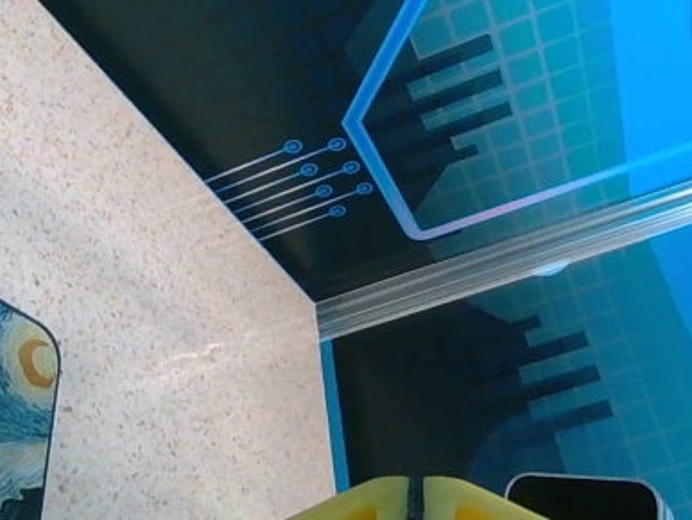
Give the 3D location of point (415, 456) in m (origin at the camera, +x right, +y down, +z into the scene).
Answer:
(0.080, 0.224, 0.792)

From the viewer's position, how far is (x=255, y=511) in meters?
0.561

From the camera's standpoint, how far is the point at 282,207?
2.482 ft

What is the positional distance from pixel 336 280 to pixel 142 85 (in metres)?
0.361

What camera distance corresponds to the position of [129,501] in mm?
425

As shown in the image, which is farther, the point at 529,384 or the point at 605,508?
the point at 529,384

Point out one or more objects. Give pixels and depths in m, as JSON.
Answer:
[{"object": "speckled bench", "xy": [103, 228], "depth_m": 0.493}]

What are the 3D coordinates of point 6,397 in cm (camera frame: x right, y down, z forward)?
(-12.1, 4.9, 26.0)

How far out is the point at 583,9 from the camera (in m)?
0.597

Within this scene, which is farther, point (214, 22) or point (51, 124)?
point (214, 22)

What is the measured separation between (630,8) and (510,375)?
0.412 metres

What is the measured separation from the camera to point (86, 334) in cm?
43.9

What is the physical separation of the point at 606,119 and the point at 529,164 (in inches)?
3.66

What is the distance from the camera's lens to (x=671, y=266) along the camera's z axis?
78.0 centimetres

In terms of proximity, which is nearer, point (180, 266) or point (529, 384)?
point (180, 266)

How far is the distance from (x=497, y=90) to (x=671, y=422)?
38.6 cm

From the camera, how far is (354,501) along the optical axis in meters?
0.082

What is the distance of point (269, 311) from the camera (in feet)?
2.381
